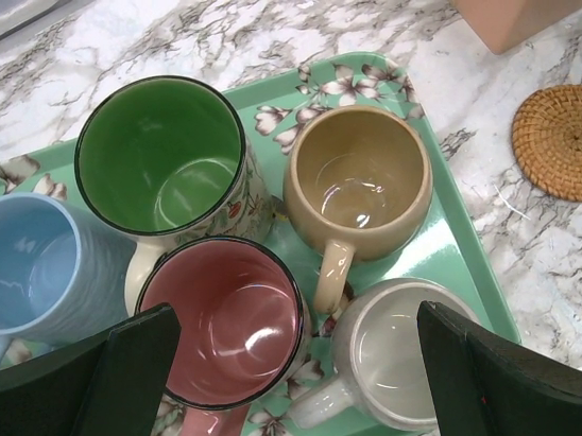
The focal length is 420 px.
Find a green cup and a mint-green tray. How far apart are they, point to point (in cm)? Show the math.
Green cup: at (168, 172), depth ≈ 32.5 cm
Mint-green tray: at (446, 255), depth ≈ 33.0 cm
Offset across the image ≈ 22.9 cm
Depth offset = 33.0 - 32.5 = 0.5 cm
Total distance = sqrt(offset across the image^2 + depth offset^2) = sqrt(22.9^2 + 0.5^2) = 22.9 cm
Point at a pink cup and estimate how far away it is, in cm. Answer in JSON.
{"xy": [239, 304], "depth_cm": 31.7}
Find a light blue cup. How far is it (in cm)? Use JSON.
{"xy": [50, 265], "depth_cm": 33.0}
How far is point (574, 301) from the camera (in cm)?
32.1
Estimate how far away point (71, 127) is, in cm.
37.6
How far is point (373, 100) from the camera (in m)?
0.363
